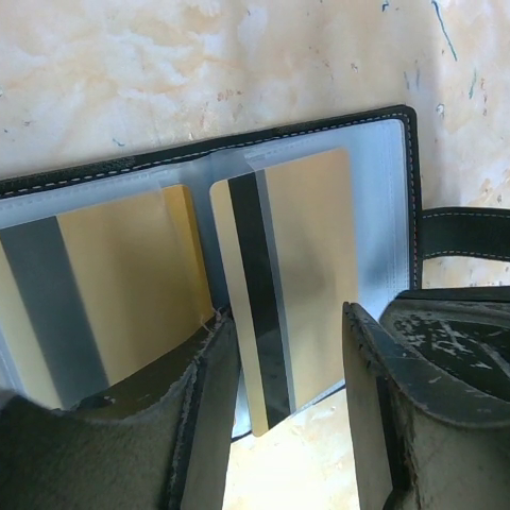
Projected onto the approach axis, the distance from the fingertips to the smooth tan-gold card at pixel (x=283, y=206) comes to 1.8 centimeters.
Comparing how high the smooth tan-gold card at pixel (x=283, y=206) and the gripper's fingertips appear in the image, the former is higher.
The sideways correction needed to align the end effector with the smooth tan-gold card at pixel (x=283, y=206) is 0.2 centimeters to the left.
